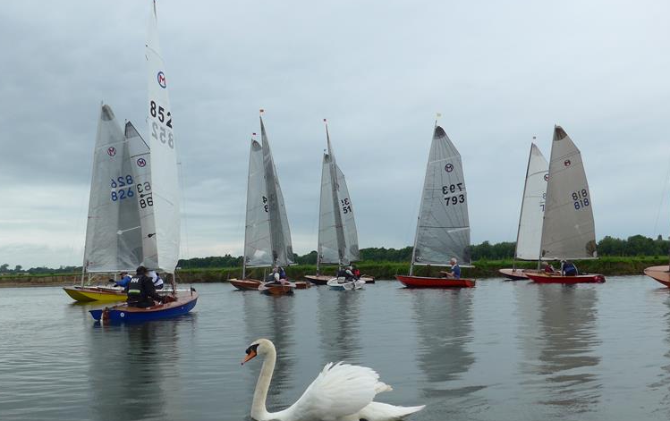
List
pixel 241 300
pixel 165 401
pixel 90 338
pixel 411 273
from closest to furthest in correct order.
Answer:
pixel 165 401 < pixel 90 338 < pixel 241 300 < pixel 411 273

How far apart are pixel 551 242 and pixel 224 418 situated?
44.3 meters

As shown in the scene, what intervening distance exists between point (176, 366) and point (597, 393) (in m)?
8.05

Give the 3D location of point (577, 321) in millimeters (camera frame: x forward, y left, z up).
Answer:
(20740, -7305, -3344)

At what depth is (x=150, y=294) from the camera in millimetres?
23695

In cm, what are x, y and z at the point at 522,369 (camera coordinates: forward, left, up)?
(1213, -331, -281)

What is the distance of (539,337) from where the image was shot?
16947 millimetres

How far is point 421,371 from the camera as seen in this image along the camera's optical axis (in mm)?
12249

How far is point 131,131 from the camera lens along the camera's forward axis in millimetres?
39806

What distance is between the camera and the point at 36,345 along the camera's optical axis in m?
19.4

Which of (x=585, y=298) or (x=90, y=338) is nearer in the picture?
(x=90, y=338)

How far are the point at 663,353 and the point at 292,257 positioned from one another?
4962 cm

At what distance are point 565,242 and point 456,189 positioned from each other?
30.3 ft

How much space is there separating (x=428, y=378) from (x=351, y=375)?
3.78 meters

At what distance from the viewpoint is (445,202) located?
157ft

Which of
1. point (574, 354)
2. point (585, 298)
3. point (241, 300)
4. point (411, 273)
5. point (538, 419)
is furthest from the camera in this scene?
point (411, 273)

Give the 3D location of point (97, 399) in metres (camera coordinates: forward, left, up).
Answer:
(10.72, 3.71, -2.97)

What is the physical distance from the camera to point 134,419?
916 centimetres

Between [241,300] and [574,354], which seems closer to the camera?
[574,354]

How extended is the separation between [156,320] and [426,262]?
88.3 ft

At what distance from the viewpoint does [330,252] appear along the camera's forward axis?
2484 inches

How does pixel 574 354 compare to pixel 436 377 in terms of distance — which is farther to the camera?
pixel 574 354

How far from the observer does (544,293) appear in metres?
35.3
